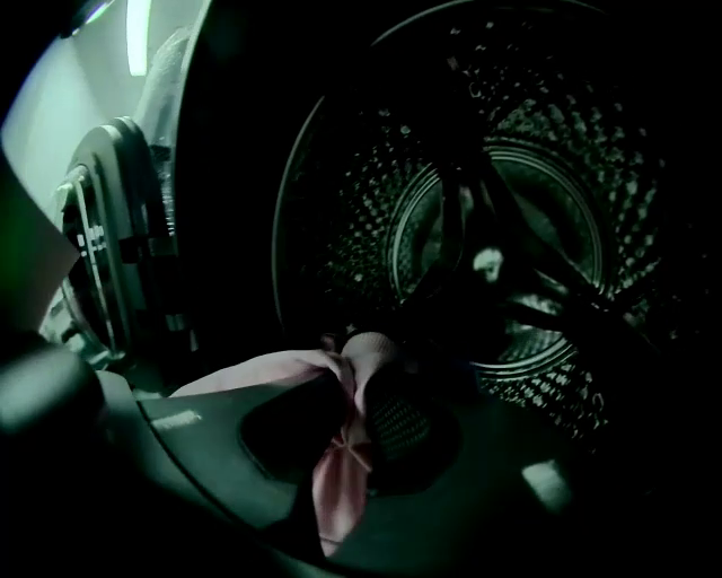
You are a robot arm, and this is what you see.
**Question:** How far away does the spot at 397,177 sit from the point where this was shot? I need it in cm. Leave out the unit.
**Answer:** 32.8

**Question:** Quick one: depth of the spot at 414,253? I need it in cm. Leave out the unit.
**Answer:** 43.6

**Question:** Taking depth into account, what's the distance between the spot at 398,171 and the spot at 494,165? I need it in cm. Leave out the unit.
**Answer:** 19.5

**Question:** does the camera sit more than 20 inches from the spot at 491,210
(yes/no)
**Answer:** No

